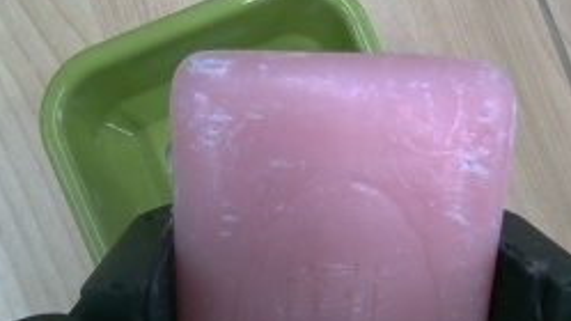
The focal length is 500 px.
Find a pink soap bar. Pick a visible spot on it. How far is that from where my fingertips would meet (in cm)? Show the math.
Where the fingertips would meet: at (334, 262), depth ≈ 11.2 cm
Pink soap bar: at (340, 150), depth ≈ 7.0 cm
Ahead = object depth - fingertip depth = 7.0 - 11.2 = -4.2 cm
Right of the fingertips ≈ -0.2 cm
Down from the fingertips ≈ -1.9 cm
Straight-line distance = √(ahead² + right² + down²) = √((-4.2)² + (-0.2)² + (-1.9)²) = 4.6 cm
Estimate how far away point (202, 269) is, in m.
0.08
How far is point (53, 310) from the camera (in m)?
0.16
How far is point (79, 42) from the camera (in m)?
0.16
